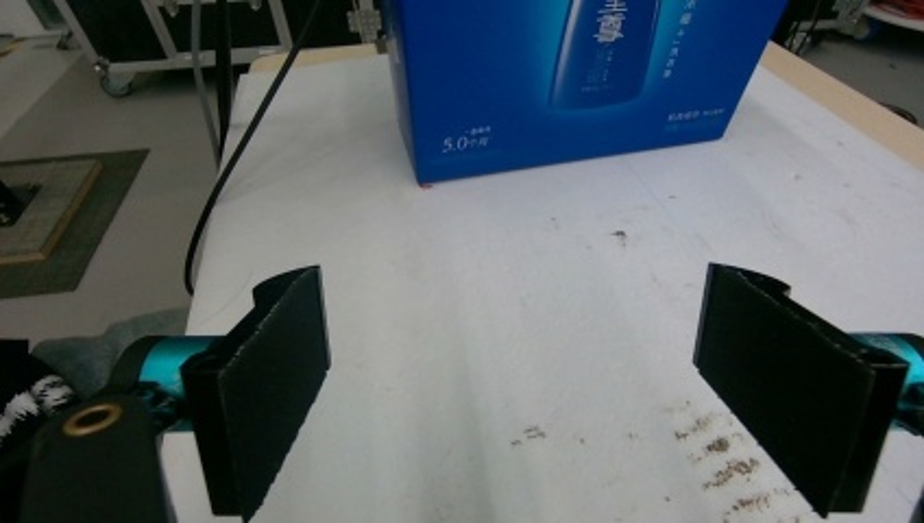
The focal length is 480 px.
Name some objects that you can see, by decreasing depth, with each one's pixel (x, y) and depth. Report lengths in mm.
1. dark floor mat: [62, 271]; 1184 mm
2. blue cardboard box: [482, 86]; 297 mm

